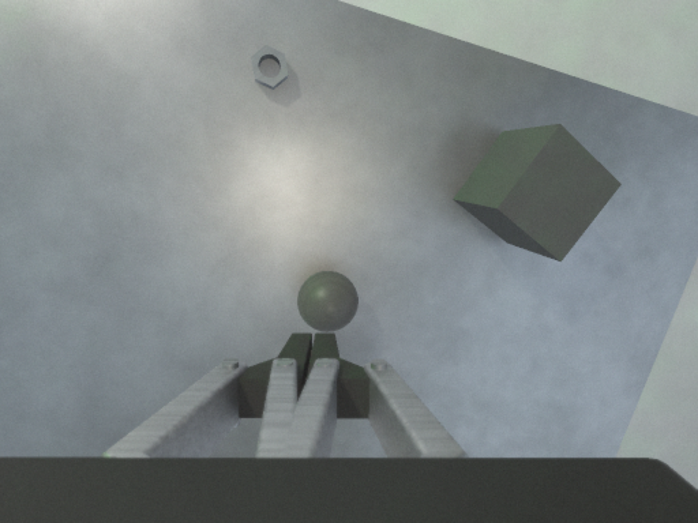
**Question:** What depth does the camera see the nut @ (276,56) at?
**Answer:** approx. 220 millimeters

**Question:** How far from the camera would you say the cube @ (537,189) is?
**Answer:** approx. 220 millimeters

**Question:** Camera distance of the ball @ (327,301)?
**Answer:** approx. 232 millimeters

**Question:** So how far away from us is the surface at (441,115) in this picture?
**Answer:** approx. 256 millimeters

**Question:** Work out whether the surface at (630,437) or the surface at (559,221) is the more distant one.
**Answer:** the surface at (630,437)

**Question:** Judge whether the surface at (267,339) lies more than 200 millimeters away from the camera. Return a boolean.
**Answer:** true

